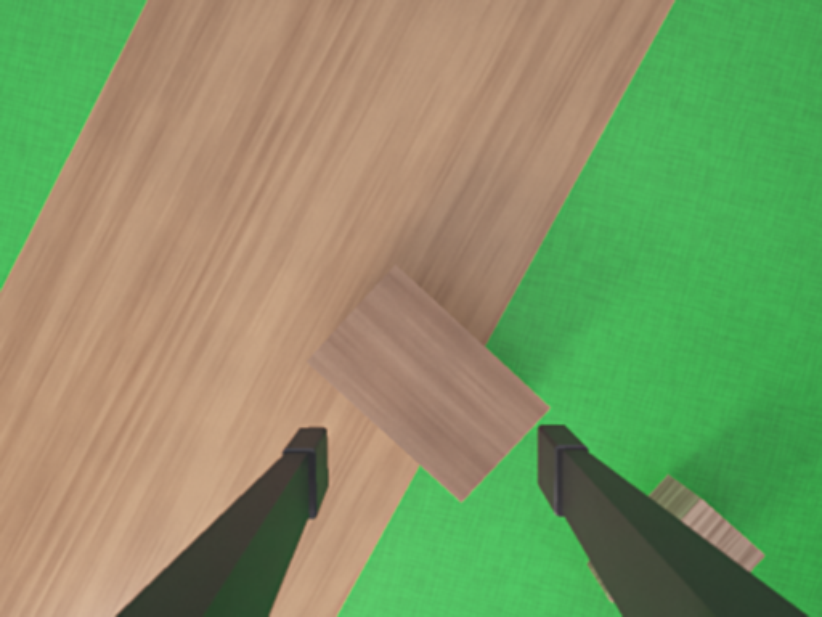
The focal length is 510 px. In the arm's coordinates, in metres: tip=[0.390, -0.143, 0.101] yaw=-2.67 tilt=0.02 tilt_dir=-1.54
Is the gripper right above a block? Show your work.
Block: pixel (427, 383)
Going straight down, the gripper lands at: (423, 388)
Offset right in the picture ~ 0.002 m
Offset up in the picture ~ 0.002 m
Picture right, in the arm's axes = (cos(yaw), sin(yaw)) = (cos(-2.67), sin(-2.67)) = (-0.891, -0.454)
Picture up, in the arm's axes = (-sin(yaw), cos(yaw)) = (0.454, -0.891)
Move = offset right * picture right + offset up * picture up = 0.002 * (-0.891, -0.454) + 0.002 * (0.454, -0.891) = (-0.001, -0.003) m
Target = tip + move = (0.390, -0.143) + (-0.001, -0.003) = (0.389, -0.146) m
Length of the move = sqrt((-0.001)**2 + (-0.003)**2) = 0.003 m
Lined up (within 0.02 m)? 0.003 < 0.02, so yes
